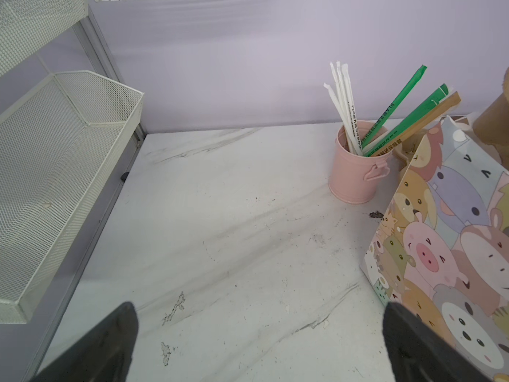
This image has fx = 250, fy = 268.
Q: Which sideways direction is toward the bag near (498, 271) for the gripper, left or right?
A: Right.
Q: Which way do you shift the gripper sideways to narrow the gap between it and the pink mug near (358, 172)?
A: Right.
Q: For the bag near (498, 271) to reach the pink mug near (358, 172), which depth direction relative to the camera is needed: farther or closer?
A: Farther.
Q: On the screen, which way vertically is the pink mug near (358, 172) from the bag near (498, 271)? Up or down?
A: Up.
